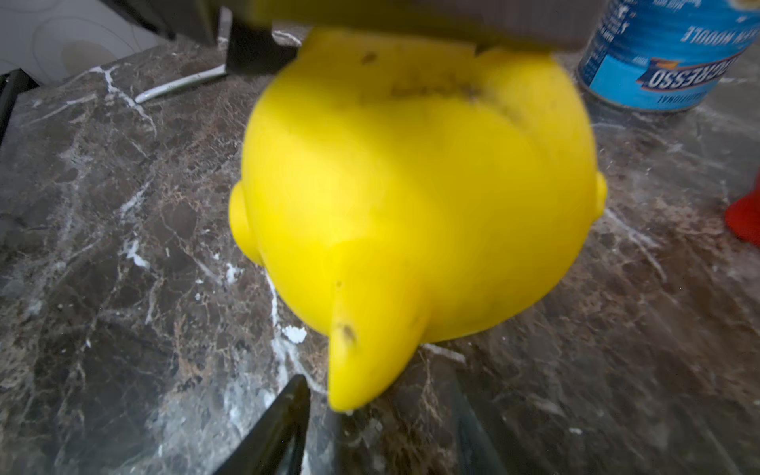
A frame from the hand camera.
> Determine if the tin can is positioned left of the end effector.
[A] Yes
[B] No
B
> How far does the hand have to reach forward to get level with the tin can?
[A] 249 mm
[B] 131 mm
B
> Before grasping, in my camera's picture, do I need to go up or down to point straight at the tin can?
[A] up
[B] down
A
